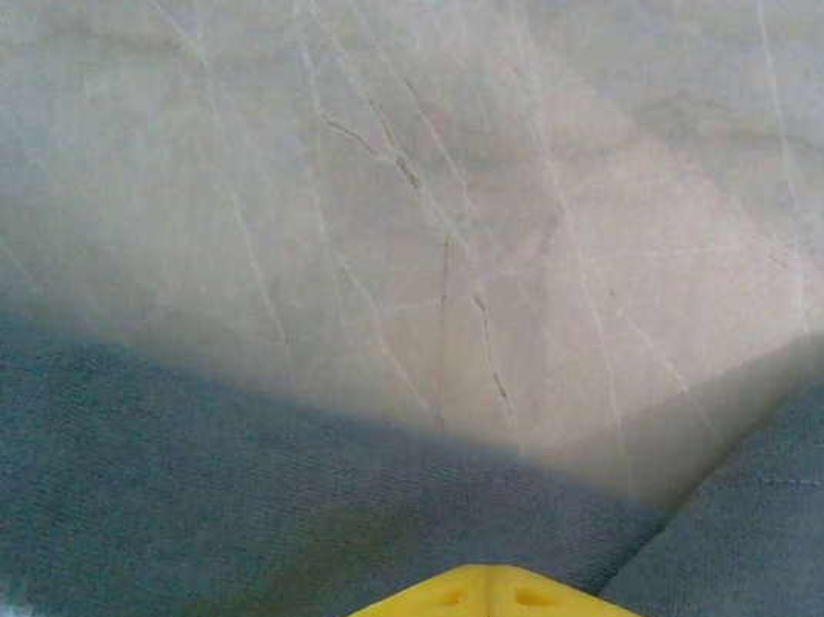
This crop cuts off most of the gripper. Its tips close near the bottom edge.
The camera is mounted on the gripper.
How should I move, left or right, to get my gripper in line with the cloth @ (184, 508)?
Left.
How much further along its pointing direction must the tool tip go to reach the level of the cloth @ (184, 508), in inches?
0.3 in.
